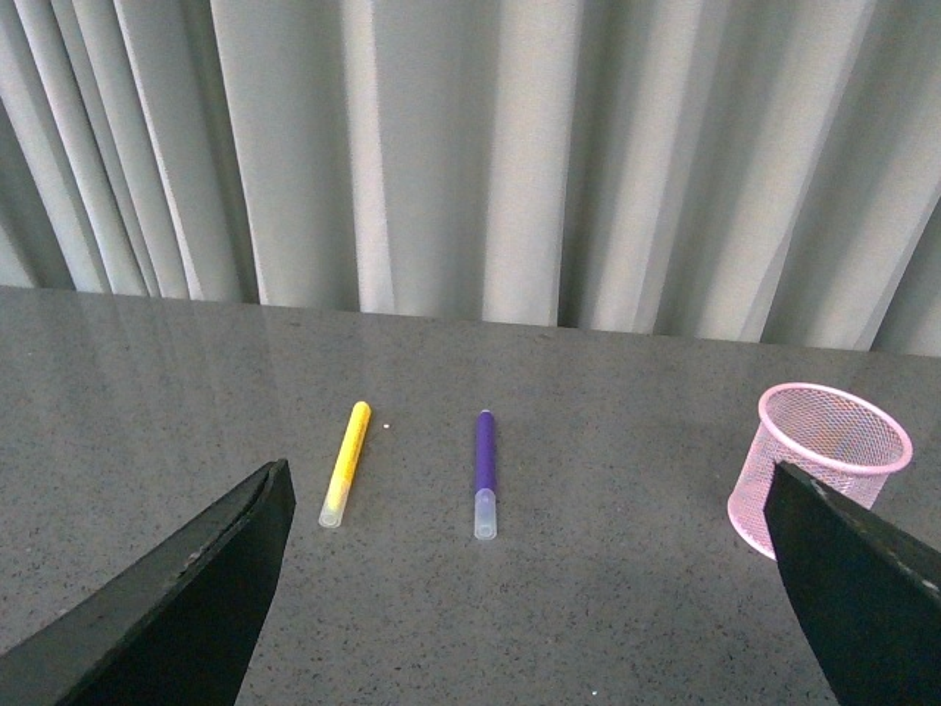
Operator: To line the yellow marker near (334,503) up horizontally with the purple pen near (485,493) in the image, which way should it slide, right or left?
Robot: Right
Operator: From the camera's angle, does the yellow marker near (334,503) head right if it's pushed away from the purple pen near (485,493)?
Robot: No
